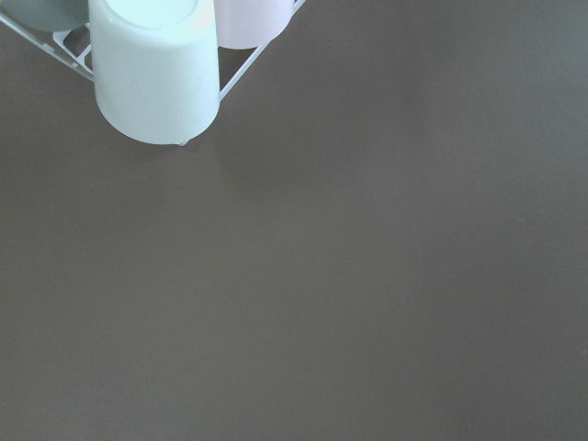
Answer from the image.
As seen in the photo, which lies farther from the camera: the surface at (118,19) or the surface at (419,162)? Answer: surface at (419,162)
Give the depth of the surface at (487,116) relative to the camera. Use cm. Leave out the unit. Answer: 36.1
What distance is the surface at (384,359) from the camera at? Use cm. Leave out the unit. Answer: 37.4
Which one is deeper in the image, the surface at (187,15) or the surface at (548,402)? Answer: surface at (548,402)
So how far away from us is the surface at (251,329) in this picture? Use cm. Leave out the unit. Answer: 36.9
